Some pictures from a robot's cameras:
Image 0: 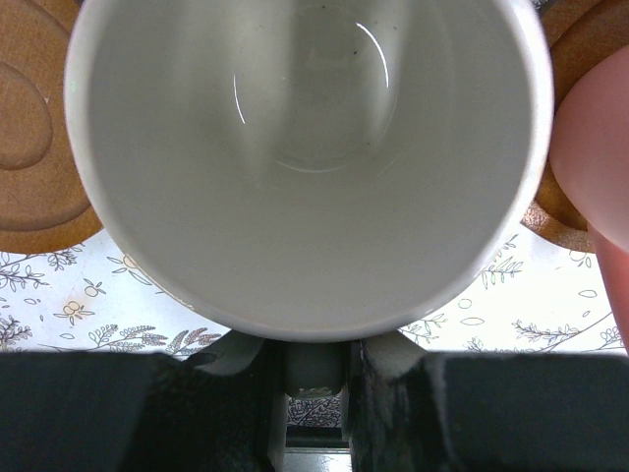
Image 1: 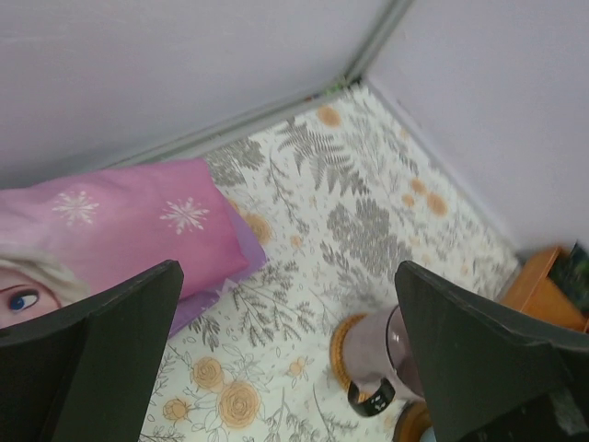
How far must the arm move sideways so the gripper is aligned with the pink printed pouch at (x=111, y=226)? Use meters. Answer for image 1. 0.158 left
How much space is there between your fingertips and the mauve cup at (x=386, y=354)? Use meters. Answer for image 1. 0.194
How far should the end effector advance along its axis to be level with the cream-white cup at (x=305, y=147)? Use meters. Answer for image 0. 0.038
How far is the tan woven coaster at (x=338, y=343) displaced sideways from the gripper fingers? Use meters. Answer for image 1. 0.049 right
